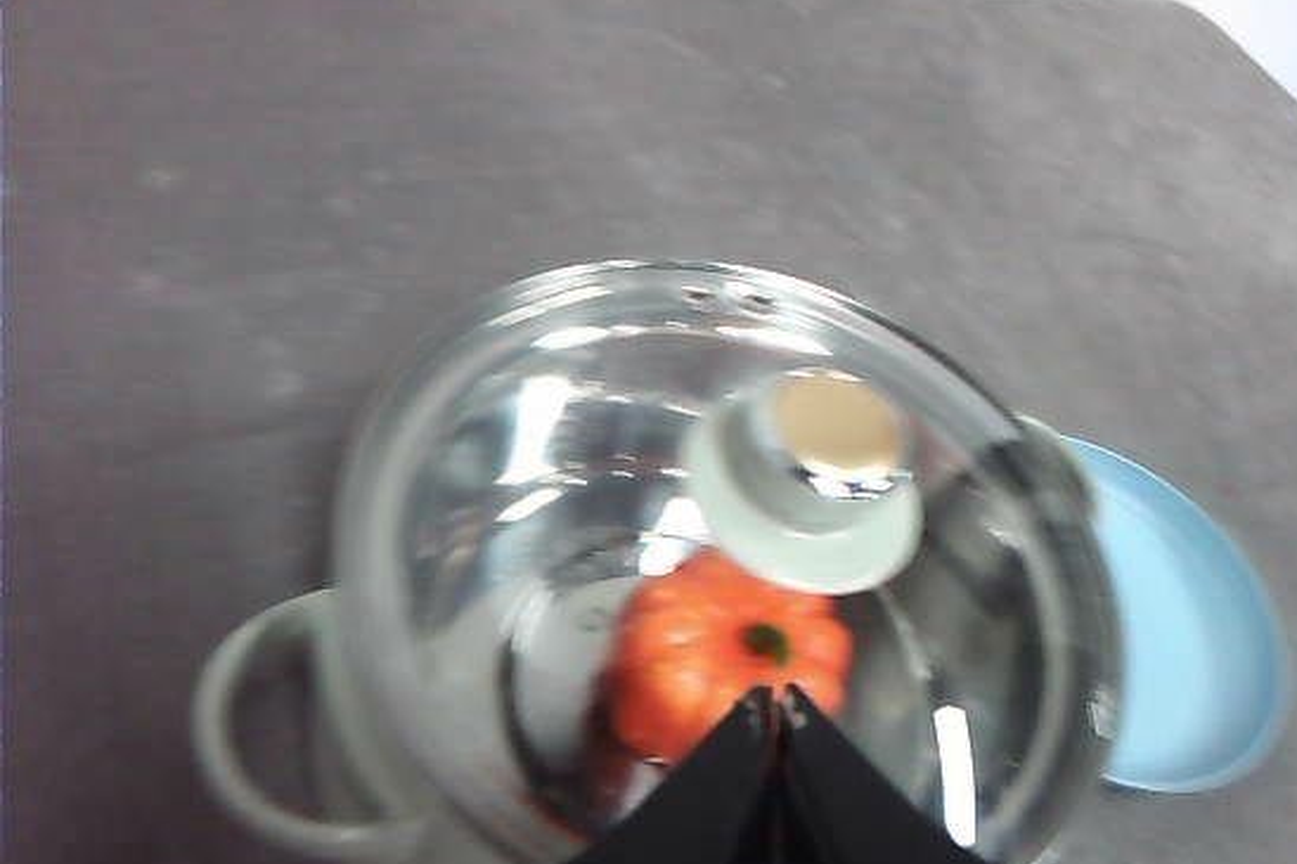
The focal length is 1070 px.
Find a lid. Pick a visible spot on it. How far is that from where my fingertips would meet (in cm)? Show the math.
Where the fingertips would meet: pixel (774, 720), depth ~ 13.3 cm
Lid: pixel (628, 417), depth ~ 40.4 cm
Ahead = object depth - fingertip depth = 40.4 - 13.3 = 27.1 cm
Right of the fingertips ~ -5.5 cm
Down from the fingertips ~ -5.9 cm
Straight-line distance = sqrt(ahead**2 + right**2 + down**2) = sqrt(27.1**2 + (-5.5)**2 + (-5.9)**2) = 28.3 cm
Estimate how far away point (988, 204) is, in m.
0.756
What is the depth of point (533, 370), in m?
0.361
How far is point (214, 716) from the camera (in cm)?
26.4
